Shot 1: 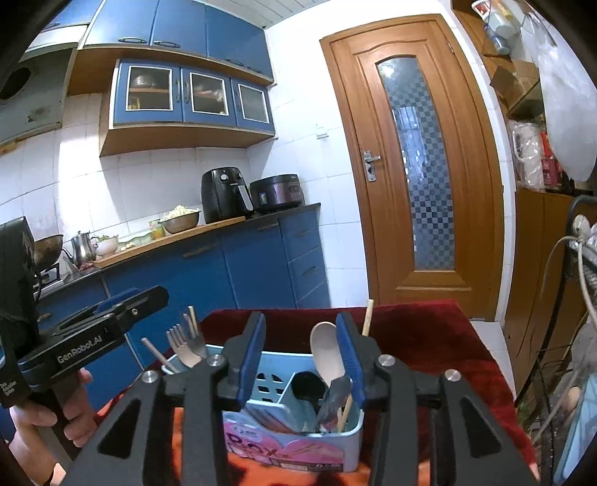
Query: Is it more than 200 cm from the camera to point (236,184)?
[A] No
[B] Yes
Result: [A] No
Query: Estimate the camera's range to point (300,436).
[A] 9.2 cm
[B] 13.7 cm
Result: [B] 13.7 cm
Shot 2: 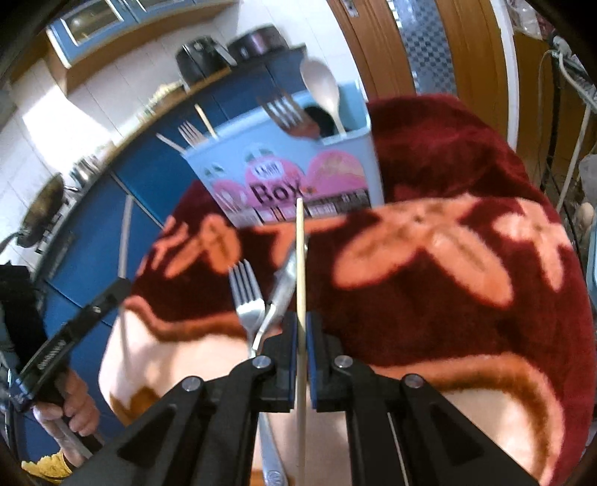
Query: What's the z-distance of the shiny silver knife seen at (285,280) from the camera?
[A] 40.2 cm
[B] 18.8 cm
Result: [B] 18.8 cm
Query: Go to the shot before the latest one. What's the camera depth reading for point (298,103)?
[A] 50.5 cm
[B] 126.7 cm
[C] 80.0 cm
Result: [B] 126.7 cm
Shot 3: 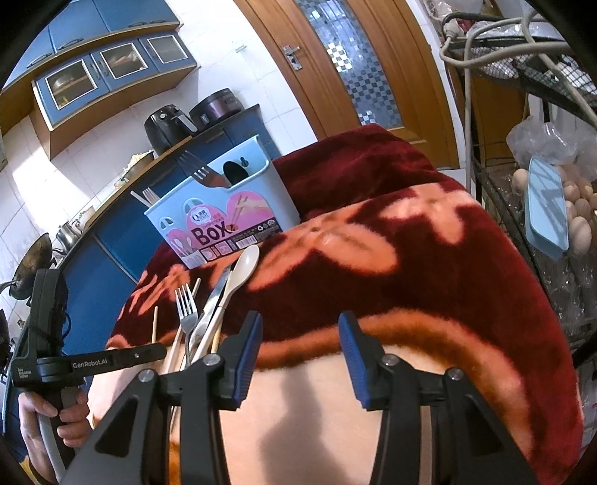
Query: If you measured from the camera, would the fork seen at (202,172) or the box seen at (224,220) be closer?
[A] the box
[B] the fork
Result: [B] the fork
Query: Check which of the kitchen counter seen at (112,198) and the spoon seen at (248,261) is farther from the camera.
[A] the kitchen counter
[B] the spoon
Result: [A] the kitchen counter
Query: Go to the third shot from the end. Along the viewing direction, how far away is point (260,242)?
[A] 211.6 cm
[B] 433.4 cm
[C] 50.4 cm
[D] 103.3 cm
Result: [D] 103.3 cm
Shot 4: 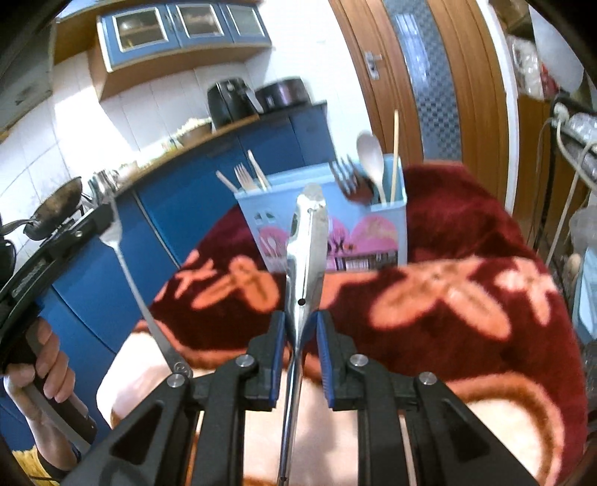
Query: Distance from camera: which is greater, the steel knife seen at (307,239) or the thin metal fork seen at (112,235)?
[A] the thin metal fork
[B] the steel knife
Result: [A] the thin metal fork
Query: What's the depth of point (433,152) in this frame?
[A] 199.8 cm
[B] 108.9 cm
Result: [B] 108.9 cm
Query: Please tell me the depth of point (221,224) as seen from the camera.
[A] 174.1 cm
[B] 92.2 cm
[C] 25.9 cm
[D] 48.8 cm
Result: [D] 48.8 cm
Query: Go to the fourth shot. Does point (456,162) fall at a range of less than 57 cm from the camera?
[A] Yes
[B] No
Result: [B] No
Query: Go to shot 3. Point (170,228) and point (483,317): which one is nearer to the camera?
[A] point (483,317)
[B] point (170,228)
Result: [A] point (483,317)
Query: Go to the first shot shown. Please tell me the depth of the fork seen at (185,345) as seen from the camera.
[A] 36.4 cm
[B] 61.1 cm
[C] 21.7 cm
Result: [C] 21.7 cm
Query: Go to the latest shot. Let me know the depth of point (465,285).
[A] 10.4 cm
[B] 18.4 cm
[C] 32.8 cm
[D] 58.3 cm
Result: [B] 18.4 cm
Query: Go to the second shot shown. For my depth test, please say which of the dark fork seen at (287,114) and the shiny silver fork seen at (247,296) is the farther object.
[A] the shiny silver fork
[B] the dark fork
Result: [A] the shiny silver fork
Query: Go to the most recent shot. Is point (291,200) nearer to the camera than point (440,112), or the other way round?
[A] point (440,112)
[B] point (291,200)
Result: [B] point (291,200)
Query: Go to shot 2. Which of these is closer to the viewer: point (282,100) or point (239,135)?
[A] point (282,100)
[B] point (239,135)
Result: [A] point (282,100)
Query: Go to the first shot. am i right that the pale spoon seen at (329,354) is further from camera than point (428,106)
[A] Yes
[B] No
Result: [B] No
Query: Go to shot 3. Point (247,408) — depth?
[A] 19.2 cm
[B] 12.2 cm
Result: [B] 12.2 cm
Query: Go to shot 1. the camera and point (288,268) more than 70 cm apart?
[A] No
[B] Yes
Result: [B] Yes
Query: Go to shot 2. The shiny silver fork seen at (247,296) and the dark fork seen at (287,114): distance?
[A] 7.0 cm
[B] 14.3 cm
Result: [B] 14.3 cm
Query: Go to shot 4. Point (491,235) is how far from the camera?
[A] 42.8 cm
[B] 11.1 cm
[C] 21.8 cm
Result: [C] 21.8 cm
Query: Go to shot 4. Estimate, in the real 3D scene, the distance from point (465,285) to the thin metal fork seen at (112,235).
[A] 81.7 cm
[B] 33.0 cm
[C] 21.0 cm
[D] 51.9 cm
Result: [B] 33.0 cm
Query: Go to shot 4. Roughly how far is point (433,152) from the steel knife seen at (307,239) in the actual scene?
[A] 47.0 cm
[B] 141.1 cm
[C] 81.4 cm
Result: [B] 141.1 cm
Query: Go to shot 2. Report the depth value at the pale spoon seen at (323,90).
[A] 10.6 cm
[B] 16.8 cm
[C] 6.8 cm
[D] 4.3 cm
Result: [B] 16.8 cm
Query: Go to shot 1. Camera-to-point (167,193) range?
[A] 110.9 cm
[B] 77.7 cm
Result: [A] 110.9 cm
